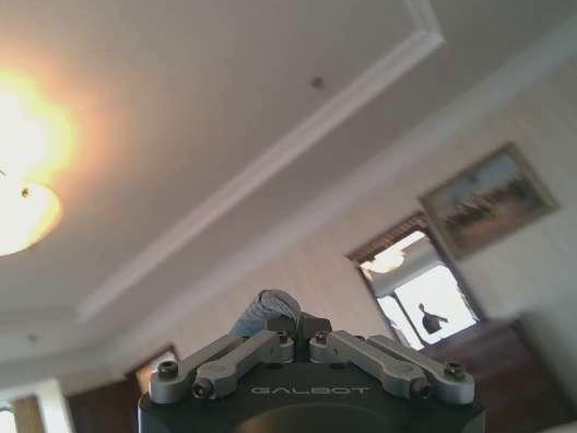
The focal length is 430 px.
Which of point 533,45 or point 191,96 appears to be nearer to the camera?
point 191,96

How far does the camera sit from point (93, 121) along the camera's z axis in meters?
2.10

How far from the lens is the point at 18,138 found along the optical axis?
1.97m

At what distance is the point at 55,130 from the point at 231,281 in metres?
2.67

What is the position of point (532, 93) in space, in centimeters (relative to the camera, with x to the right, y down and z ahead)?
(181.2, -91.3, 323.2)

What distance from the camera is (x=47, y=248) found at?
2.88m

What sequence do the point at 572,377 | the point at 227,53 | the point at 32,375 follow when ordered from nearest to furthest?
the point at 227,53 → the point at 572,377 → the point at 32,375

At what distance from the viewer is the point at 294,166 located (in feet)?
10.48

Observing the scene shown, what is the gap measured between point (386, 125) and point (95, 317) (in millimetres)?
3207

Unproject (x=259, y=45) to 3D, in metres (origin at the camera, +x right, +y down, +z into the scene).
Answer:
(-0.147, -0.861, 2.164)

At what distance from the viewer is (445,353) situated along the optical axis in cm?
290.0

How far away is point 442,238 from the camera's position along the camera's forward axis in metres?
3.44

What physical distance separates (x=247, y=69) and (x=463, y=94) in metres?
1.93

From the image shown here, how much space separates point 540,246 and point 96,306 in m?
3.74

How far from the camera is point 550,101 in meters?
3.17

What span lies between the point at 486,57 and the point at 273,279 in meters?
2.56

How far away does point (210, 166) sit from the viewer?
2.92 metres

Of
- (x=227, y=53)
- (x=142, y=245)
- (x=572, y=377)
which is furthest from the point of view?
(x=142, y=245)

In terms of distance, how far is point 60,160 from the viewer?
2.22 m

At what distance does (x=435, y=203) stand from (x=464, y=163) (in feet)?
1.26

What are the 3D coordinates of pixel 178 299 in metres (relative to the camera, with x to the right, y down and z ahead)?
(-1.196, 0.899, 4.604)

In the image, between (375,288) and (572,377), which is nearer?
(572,377)

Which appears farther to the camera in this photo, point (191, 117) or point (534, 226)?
point (534, 226)
